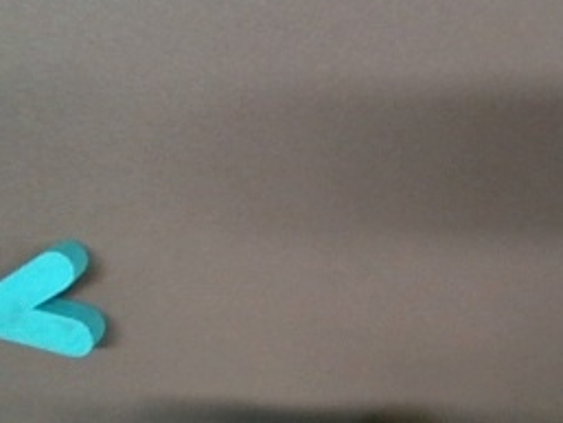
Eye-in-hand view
So how far away from us is the point at (351,53) in this picture, in mm? Answer: ~166 millimeters
Depth of the point at (401,213) from the viewer, in mm? Answer: ~173 millimeters
From where this photo was taken, how far away is the point at (49,202), in mm? Answer: ~184 millimeters
Estimate how far the point at (401,213) lies from the point at (49,202) in the physical scene. Use mm. Answer: ~74 millimeters
So is the point at (244,215) further from the camera than 93 millimeters, would you say? Answer: yes
Along the viewing direction, how far away is the point at (329,250), in mm? Answer: ~178 millimeters
